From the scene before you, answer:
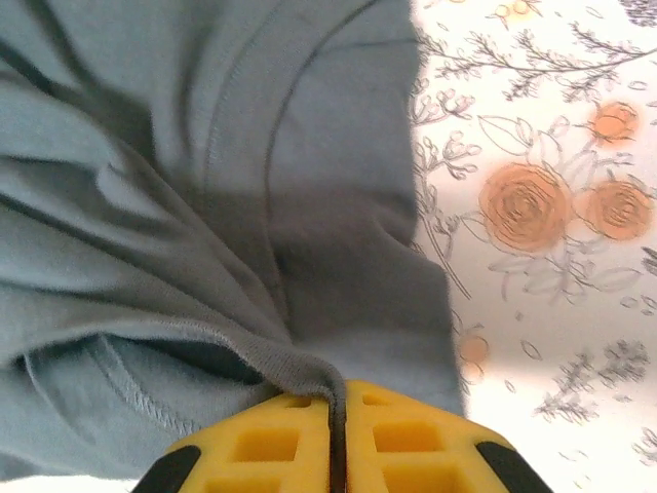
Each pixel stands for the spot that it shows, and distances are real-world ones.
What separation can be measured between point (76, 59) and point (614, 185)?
0.241 m

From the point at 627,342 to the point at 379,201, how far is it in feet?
0.397

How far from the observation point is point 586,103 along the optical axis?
0.581 ft

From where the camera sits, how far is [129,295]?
12.5cm

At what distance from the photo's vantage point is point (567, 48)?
0.179m

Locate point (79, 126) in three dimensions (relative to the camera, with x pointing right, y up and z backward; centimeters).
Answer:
(-10.1, 4.8, -15.8)

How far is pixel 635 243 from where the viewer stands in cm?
17.1

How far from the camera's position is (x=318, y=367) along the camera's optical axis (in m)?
0.086

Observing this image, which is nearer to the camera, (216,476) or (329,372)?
(216,476)

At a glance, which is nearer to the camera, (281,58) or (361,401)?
(361,401)

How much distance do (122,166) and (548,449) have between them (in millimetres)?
207

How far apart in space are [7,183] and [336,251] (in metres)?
0.126

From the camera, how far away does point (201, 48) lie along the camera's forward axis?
17.1 centimetres

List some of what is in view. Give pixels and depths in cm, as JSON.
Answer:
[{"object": "t-shirt", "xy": [257, 154], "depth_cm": 17.0}, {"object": "hem", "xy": [236, 113], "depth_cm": 16.9}]

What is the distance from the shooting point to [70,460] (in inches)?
5.35

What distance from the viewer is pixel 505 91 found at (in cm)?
17.8

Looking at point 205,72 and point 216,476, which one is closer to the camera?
point 216,476

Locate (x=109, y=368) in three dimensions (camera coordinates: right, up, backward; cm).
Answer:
(-6.8, -3.7, -12.2)
